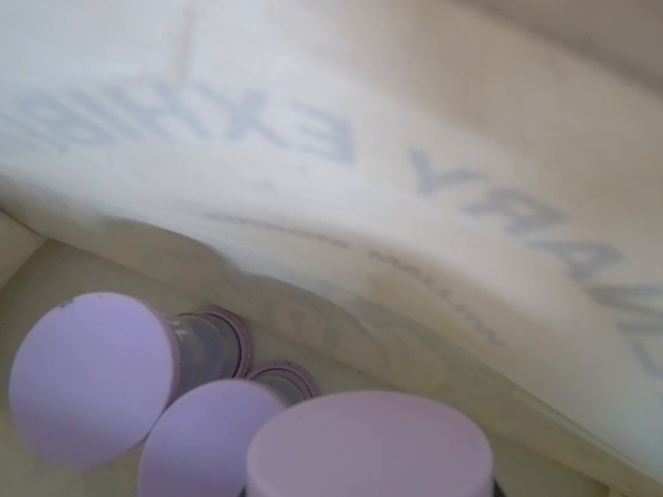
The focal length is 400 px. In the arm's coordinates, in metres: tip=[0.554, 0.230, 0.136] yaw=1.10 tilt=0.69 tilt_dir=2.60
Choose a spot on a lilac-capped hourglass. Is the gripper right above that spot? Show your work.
Lilac-capped hourglass: at (367, 456)
Spot straight below the gripper: (372, 470)
Error right in the image ≈ -0.002 m
Error up in the image ≈ 0.011 m
Image right, in the arm's axes = (cos(yaw), sin(yaw)) = (cos(1.10), sin(1.10)) = (0.454, 0.891)
Image up, in the arm's axes = (-sin(yaw), cos(yaw)) = (-0.891, 0.454)
Move = error right × image right + error up × image up = -0.002 × (0.454, 0.891) + 0.011 × (-0.891, 0.454) = (-0.011, 0.003) m
Target = tip + move = (0.554, 0.230) + (-0.011, 0.003) = (0.543, 0.233) m
Length of the move = √((-0.011)² + 0.003²) = 0.011 m
Lined up (within 0.02 m)? 0.011 < 0.02, so yes
